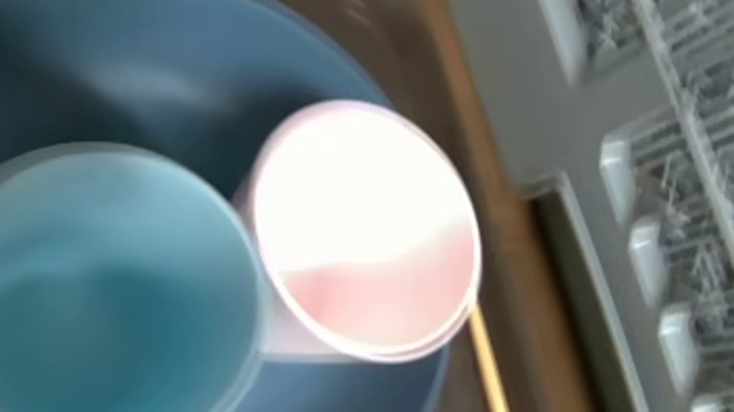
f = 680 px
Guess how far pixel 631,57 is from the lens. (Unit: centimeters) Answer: 29.4
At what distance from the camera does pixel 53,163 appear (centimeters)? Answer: 16.3
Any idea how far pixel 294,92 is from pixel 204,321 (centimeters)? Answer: 11.5
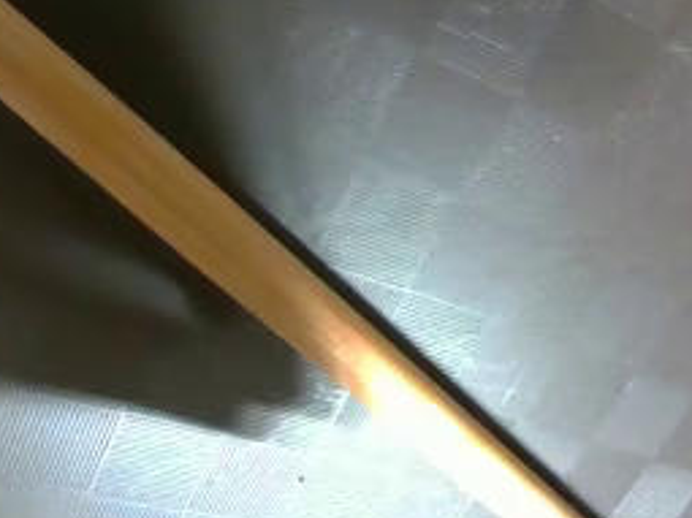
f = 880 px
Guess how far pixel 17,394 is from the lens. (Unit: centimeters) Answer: 9.6
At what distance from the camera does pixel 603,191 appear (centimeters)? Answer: 10.3
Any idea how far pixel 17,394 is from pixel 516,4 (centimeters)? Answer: 6.7
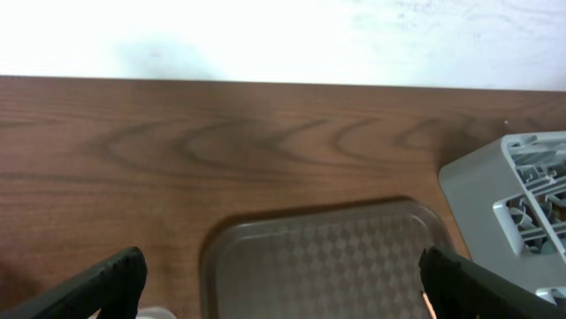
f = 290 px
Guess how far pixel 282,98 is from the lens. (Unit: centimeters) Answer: 41.5
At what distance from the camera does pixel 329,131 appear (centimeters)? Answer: 40.7
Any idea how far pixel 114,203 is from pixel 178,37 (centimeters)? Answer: 19.8
